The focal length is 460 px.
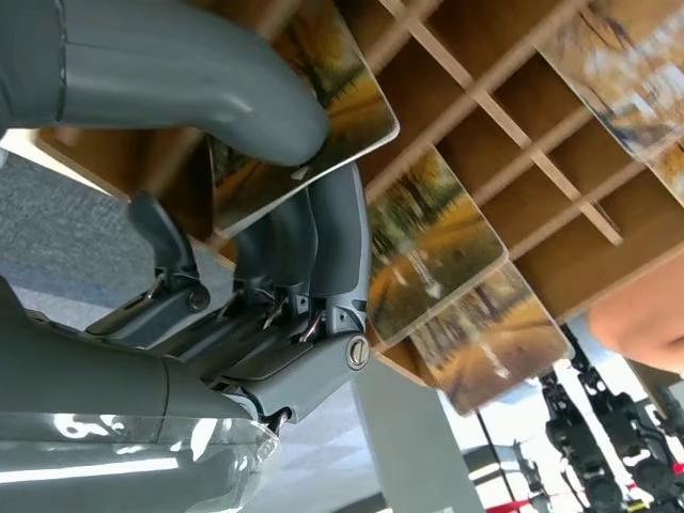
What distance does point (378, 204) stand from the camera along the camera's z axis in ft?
0.518

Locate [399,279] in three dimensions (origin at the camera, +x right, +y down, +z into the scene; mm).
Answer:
(19, 8, 153)

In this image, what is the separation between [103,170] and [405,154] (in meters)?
0.094

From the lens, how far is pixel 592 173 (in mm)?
133

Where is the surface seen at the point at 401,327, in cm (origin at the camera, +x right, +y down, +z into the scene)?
(2.0, 2.4, 15.2)

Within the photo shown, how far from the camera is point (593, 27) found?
0.381 ft

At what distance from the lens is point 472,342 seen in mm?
175

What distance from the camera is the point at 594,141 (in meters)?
0.133

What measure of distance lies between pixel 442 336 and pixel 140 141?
0.134 metres

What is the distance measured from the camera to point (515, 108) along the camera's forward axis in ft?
0.429

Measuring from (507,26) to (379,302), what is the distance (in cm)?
9.1

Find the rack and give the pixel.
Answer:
(512, 119)

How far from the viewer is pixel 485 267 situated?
133mm

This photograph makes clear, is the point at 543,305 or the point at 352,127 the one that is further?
the point at 543,305

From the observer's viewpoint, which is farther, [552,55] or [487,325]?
[487,325]

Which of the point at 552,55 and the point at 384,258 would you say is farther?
the point at 384,258

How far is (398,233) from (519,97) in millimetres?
55

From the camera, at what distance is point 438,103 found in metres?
0.126
